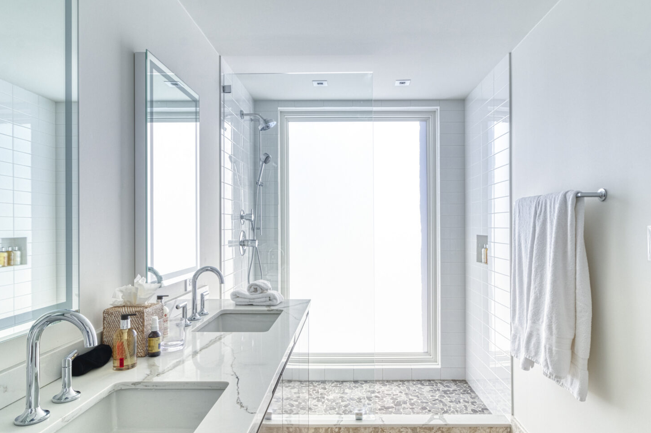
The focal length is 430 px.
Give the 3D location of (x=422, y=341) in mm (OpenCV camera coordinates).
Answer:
(869, 1110, 3707)

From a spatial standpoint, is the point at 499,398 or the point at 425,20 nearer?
the point at 425,20

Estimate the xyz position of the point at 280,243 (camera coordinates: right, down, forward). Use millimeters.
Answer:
(-277, 174, 2693)

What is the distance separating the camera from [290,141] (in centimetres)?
272

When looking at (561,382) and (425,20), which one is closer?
(561,382)

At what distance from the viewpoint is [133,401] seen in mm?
1133

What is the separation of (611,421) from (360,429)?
1.51 meters

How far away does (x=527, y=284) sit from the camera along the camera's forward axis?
198cm

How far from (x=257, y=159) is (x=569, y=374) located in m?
2.00

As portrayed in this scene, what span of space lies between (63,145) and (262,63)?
6.21 feet

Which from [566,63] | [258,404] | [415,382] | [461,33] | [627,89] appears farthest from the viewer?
[415,382]

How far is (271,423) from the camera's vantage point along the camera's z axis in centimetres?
128

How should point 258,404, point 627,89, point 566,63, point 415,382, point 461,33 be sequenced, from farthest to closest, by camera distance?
point 415,382 → point 461,33 → point 566,63 → point 627,89 → point 258,404

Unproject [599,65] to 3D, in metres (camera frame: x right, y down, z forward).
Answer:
(1.12, -0.61, 1.68)

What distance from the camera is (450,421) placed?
2.66 meters

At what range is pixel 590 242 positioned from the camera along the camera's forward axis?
176cm

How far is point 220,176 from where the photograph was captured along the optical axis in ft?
8.79

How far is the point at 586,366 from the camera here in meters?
1.64

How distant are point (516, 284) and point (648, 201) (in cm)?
85

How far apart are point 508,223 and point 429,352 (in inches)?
60.3

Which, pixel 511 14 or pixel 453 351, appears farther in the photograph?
pixel 453 351

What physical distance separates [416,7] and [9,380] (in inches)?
85.1

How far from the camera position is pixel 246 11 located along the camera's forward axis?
220 cm
